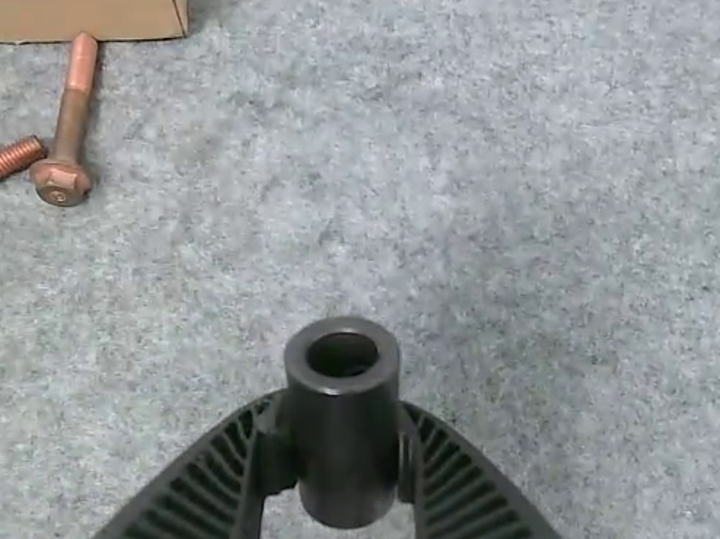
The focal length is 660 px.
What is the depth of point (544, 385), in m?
0.24
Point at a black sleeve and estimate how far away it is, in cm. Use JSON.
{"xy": [343, 408], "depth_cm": 11.1}
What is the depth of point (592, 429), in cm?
23.2
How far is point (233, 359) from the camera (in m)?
0.23
